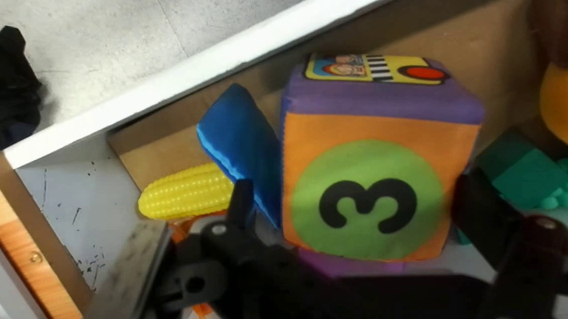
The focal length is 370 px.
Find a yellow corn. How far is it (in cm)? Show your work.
Pixel: (188, 193)
Edges: (179, 171), (191, 217)
Span in the image = √((191 − 179)² + (217 − 171)²) = 48 px
True span ≈ 3.2 cm
Distance = focal length × true span / span in the image = 370 × 3.2 / 48 = 24.7 cm
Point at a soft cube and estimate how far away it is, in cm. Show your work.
Pixel: (367, 129)
Edges: (283, 154), (466, 161)
Span in the image = √((466 − 283)² + (161 − 154)²) = 183 px
True span ≈ 7.4 cm
Distance = focal length × true span / span in the image = 370 × 7.4 / 183 = 15.0 cm
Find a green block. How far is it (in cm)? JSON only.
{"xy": [525, 171], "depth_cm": 20.1}
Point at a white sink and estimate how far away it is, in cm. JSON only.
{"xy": [198, 66], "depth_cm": 16.1}
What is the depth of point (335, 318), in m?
0.070
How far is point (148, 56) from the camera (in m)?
0.769
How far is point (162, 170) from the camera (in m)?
0.267
